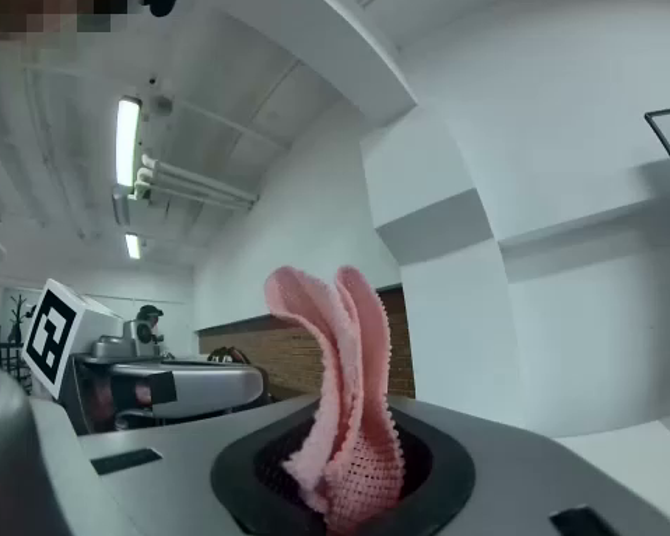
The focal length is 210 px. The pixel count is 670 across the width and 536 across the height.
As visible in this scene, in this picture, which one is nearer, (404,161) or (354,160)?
(404,161)

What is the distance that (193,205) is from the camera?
9.292 ft

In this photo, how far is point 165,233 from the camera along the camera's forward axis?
10.934 feet

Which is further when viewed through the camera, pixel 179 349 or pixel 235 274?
pixel 179 349

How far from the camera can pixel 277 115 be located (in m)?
1.703

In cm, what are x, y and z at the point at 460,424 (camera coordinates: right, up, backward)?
(4.9, -6.3, -6.2)

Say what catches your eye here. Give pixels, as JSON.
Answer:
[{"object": "cloth", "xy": [340, 386]}]

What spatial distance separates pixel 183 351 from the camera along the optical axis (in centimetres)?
437.8

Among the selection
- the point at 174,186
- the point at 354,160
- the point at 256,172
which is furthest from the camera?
the point at 256,172

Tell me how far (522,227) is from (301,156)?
1.785 m

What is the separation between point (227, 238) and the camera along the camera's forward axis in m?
3.000

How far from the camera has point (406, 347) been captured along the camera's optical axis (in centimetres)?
100.0

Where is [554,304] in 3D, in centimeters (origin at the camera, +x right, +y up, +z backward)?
(83.0, -12.4, -54.7)

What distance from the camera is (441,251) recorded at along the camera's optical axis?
0.756 m

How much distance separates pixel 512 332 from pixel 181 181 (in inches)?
106.97

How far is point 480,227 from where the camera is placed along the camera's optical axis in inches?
24.73

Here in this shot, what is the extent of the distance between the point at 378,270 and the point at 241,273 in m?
1.872

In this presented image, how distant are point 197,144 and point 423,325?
2540mm
